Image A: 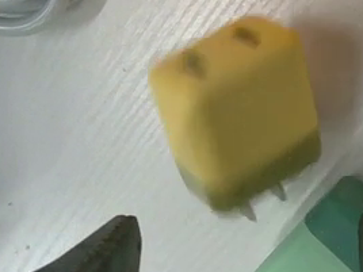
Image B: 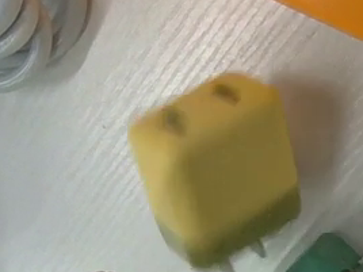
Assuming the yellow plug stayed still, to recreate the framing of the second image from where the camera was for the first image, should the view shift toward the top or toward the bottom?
toward the top
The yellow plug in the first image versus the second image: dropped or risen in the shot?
risen
